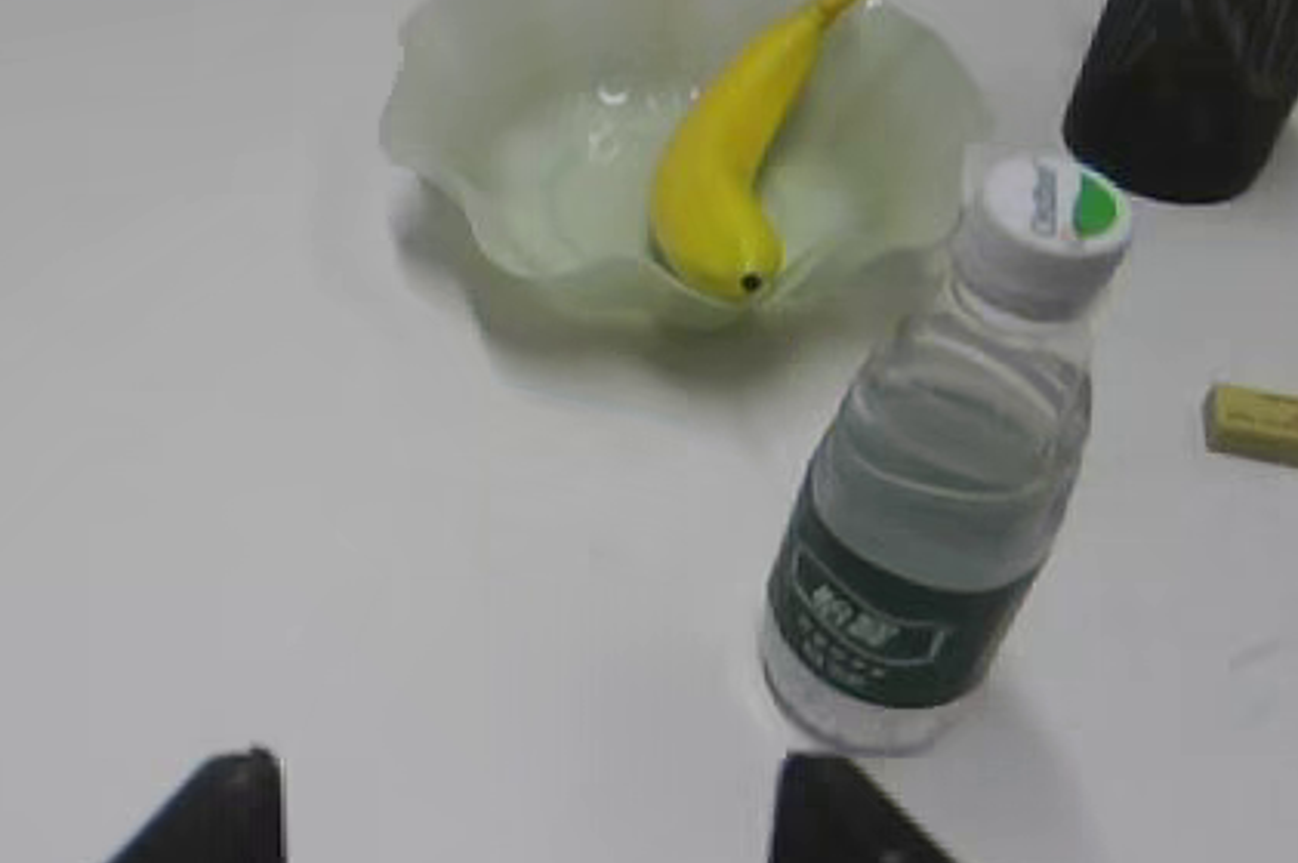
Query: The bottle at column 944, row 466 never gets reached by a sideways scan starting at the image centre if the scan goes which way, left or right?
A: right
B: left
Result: B
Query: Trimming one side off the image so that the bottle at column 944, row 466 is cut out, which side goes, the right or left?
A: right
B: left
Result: A
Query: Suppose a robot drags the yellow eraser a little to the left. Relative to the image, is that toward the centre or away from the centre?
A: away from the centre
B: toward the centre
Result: B
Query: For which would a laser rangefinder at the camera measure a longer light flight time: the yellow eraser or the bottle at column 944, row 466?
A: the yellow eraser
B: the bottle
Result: A
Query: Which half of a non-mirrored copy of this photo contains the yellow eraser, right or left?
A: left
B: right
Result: B
